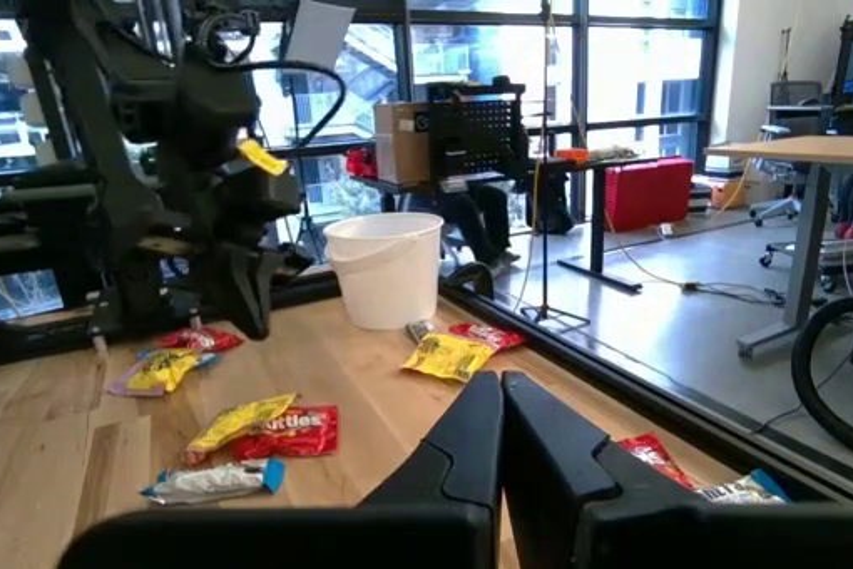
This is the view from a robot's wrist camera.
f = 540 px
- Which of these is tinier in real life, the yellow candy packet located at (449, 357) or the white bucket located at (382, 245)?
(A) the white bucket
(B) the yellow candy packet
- B
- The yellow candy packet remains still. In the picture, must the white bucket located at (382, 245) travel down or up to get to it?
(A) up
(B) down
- B
